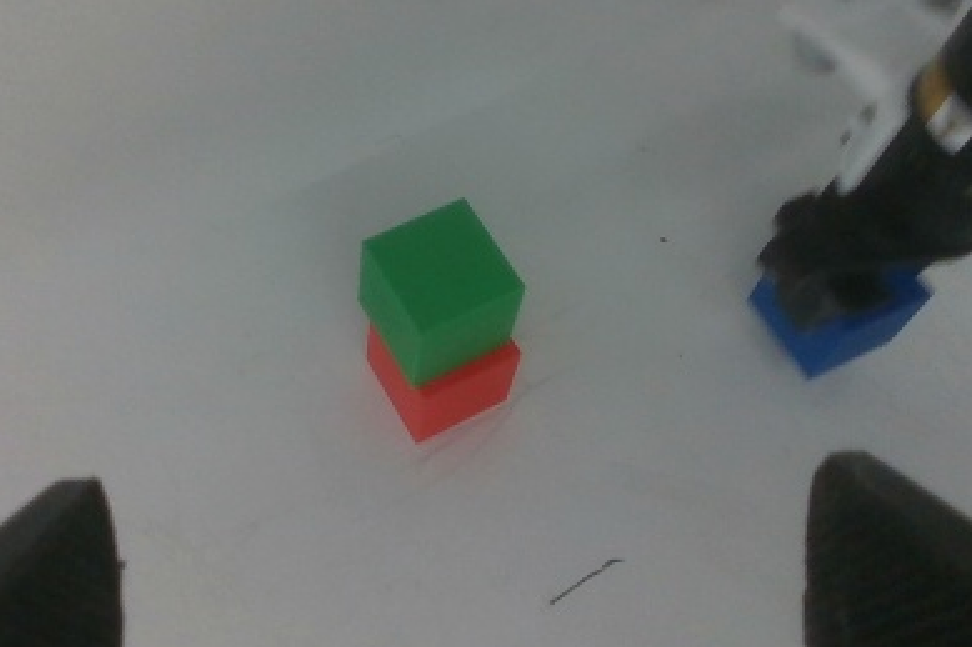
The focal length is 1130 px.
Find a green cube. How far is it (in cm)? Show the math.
Position in the image: (443, 288)
Edge pixels: (406, 223), (473, 357)
Apparent size = sqrt((473 - 406)^2 + (357 - 223)^2) = 150 px
Real size: about 6.4 cm
Depth = focal length * real size / apparent size = 1130 * 6.4 / 150 = 48.2 cm
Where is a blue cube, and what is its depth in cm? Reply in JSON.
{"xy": [853, 335], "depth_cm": 50.6}
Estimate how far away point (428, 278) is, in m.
0.447
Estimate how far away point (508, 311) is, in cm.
46.4
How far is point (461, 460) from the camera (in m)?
0.526
